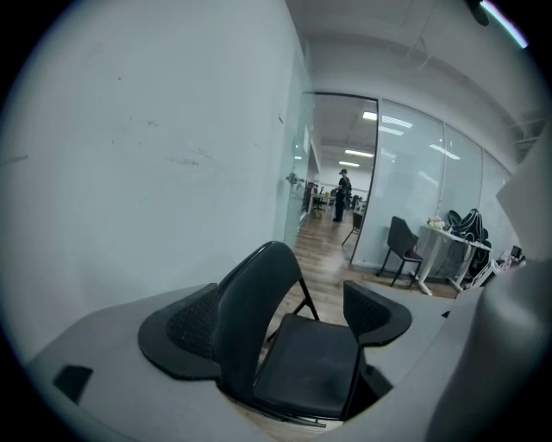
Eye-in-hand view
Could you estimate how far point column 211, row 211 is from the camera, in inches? The distance between the lens and point column 211, row 211 is 17.0 inches.
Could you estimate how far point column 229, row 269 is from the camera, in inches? The distance between the lens and point column 229, row 269 is 23.5 inches.
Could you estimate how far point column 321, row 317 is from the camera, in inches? The distance between the lens and point column 321, row 317 is 35.4 inches.
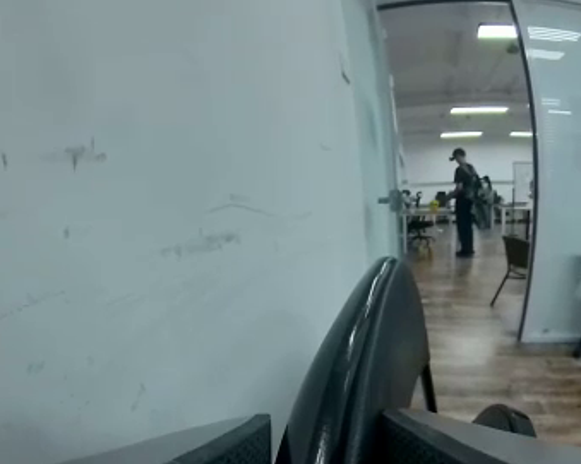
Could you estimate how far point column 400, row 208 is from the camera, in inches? The distance between the lens and point column 400, row 208 is 32.3 inches.
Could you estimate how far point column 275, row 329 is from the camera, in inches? The distance between the lens and point column 275, row 329 is 13.3 inches.
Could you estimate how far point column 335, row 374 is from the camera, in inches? The distance between the lens and point column 335, row 374 is 3.2 inches.
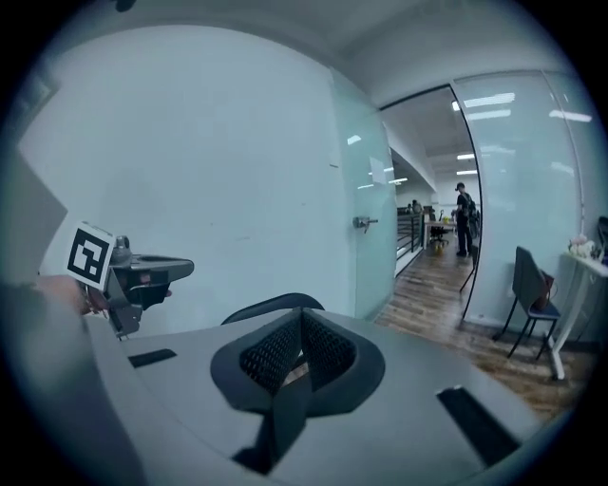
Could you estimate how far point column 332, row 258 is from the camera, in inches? The distance between the lens and point column 332, row 258 is 38.7 inches.
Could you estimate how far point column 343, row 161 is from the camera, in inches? The distance between the lens and point column 343, row 161 is 38.5 inches.
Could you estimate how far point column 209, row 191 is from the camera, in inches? The distance between the lens and point column 209, row 191 is 20.7 inches.
